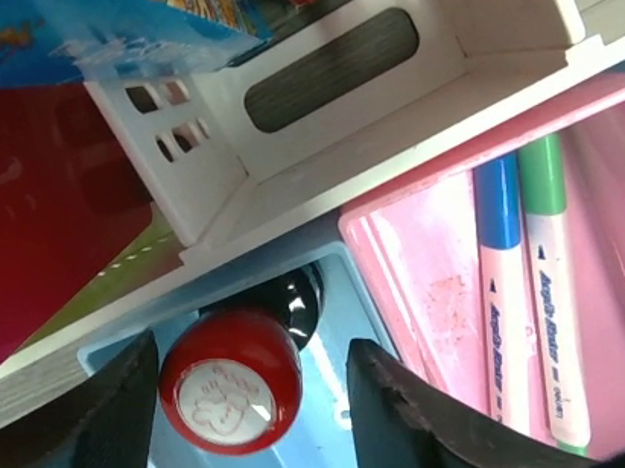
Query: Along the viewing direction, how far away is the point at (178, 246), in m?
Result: 0.140 m
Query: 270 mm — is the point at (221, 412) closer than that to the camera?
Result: yep
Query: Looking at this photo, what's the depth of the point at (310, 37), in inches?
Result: 7.4 in
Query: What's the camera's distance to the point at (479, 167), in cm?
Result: 19.4 cm
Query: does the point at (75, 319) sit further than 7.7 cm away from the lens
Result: yep
